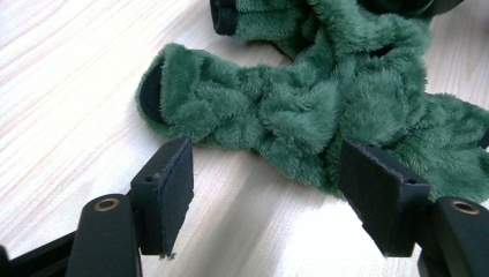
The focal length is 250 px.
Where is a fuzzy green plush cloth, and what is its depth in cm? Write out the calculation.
Location: (283, 111)
Edge pixels: (140, 85), (471, 104)
Apparent span = √((471 − 140)² + (104 − 85)²) = 332 px
True span ≈ 18.6 cm
Depth = focal length × true span / apparent span = 250 × 18.6 / 332 = 14.0 cm
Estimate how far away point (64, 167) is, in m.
0.14
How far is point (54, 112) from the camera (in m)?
0.15
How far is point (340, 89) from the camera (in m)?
0.14
